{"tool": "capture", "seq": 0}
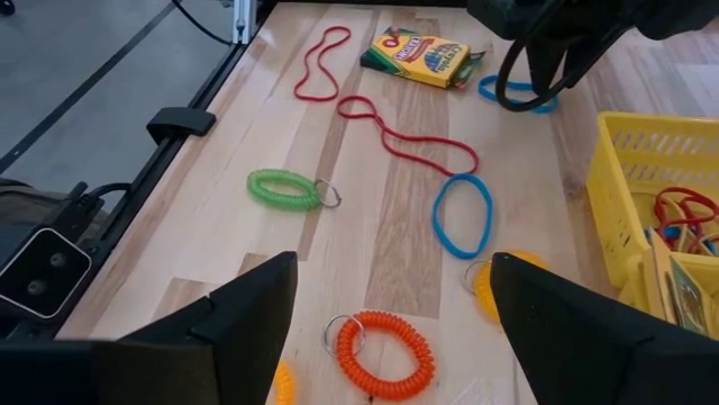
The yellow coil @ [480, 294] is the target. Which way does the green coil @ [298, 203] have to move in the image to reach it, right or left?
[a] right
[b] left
a
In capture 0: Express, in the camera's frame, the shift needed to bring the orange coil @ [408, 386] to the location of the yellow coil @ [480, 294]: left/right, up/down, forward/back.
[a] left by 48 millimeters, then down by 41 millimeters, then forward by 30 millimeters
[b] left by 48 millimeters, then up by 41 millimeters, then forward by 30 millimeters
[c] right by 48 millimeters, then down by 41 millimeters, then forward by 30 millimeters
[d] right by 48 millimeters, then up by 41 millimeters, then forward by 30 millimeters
d
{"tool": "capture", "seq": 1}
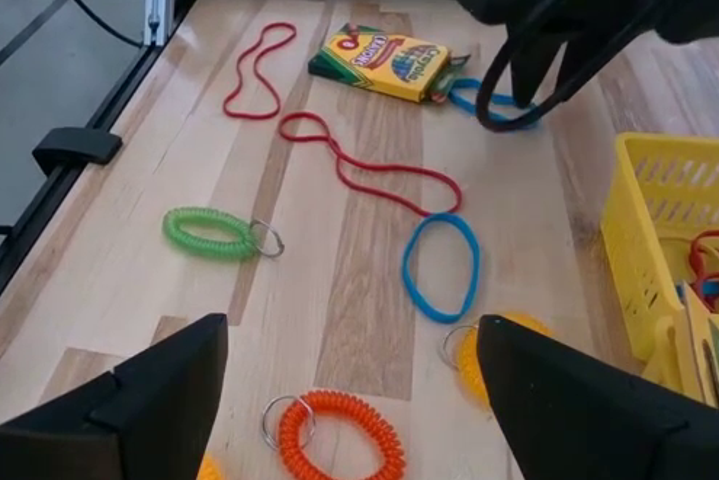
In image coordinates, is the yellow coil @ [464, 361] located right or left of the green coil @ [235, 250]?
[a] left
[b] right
b
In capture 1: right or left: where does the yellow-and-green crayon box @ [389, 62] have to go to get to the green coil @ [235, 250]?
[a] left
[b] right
a
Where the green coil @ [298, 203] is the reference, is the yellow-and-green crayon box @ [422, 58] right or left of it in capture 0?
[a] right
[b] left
a
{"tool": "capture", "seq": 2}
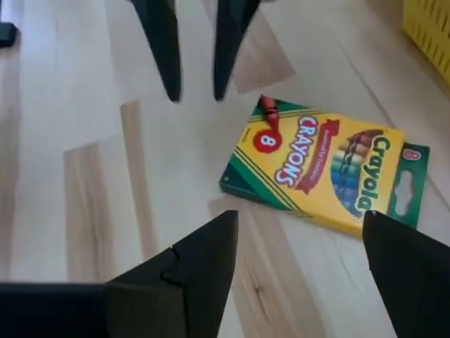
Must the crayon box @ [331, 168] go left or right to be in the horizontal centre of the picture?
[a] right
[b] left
b
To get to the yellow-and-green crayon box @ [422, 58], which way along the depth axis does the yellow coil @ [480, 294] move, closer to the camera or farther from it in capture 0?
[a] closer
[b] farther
b
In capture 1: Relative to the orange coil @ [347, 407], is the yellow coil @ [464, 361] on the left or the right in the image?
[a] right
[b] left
a
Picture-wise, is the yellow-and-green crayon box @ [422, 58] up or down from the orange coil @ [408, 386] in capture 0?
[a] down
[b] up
b
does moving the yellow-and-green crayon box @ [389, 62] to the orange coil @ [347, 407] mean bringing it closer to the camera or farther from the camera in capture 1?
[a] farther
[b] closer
b
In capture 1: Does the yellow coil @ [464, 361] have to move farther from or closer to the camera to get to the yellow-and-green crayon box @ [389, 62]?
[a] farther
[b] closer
a
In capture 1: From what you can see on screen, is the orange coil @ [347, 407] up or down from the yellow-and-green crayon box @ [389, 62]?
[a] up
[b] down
b
